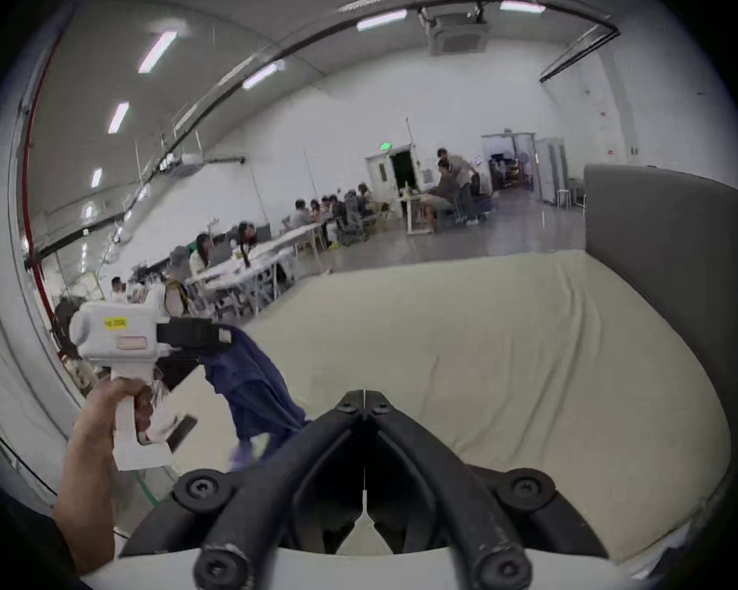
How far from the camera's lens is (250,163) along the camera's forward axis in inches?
287.26

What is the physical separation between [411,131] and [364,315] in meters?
6.73

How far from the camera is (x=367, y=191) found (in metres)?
5.64

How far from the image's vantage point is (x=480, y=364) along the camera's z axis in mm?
587

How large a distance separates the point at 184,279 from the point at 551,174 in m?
7.83

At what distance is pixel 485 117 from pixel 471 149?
1.09m

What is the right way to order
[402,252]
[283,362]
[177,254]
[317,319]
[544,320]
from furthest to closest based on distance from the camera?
[402,252] → [177,254] → [317,319] → [283,362] → [544,320]

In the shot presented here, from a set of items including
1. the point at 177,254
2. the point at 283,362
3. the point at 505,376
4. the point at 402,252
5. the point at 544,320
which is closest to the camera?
the point at 505,376

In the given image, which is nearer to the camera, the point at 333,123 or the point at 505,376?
the point at 505,376

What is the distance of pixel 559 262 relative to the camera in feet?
3.19

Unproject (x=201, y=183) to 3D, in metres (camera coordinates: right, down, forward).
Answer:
(-7.165, -4.791, 7.593)

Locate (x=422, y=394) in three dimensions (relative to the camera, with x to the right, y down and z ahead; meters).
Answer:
(0.137, 0.255, 0.557)

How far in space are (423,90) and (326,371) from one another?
7496 mm

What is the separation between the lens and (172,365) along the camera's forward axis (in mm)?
1419

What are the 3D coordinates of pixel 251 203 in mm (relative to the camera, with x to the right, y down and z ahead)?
(-4687, -3634, 8100)

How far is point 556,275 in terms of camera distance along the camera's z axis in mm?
865

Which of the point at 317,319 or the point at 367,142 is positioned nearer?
the point at 317,319

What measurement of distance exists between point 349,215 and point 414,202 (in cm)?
136.9

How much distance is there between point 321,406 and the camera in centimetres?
59.6

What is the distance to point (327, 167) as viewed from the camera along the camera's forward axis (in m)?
6.76

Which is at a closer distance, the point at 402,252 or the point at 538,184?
the point at 402,252

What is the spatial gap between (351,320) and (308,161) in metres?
7.59

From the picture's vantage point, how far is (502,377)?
519mm
